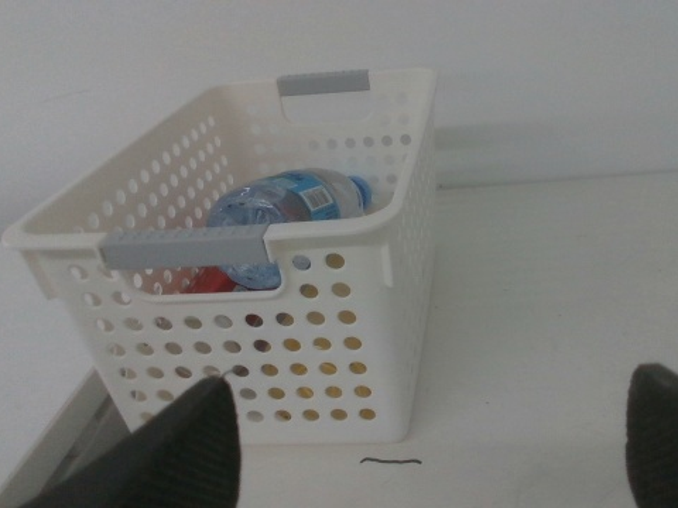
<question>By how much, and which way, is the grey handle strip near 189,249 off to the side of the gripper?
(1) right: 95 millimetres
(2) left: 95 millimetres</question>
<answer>2</answer>
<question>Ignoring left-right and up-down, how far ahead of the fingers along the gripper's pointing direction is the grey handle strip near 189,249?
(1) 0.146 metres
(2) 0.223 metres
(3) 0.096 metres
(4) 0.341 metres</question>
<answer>1</answer>
